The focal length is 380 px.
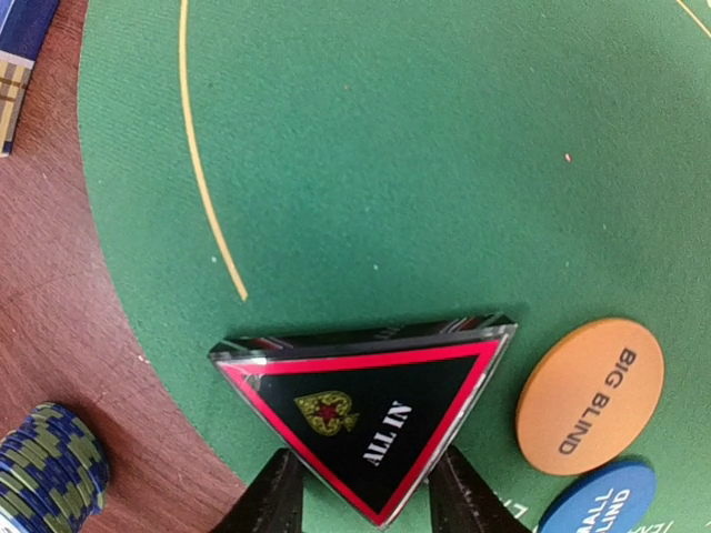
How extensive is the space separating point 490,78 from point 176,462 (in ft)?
0.457

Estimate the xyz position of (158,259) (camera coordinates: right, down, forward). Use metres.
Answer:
(-0.051, -0.001, 0.085)

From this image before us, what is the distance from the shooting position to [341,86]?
0.252ft

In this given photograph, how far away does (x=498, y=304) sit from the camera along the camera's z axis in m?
0.084

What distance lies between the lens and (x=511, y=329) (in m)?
0.077

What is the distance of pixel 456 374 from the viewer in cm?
7.7

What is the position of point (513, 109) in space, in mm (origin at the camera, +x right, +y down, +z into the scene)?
(35, -35, 76)

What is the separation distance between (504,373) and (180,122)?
0.100 m

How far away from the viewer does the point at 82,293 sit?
90 mm

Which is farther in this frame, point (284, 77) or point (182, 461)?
point (182, 461)

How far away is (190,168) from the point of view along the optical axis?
3.19 inches

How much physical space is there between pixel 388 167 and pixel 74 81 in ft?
0.313

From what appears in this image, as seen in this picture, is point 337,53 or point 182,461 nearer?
point 337,53

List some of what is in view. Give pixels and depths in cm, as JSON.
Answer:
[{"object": "green mat", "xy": [389, 146], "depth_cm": 7.9}]

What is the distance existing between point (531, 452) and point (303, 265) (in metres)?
0.078

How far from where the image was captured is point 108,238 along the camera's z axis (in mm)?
85

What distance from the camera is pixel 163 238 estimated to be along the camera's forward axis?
0.276 ft
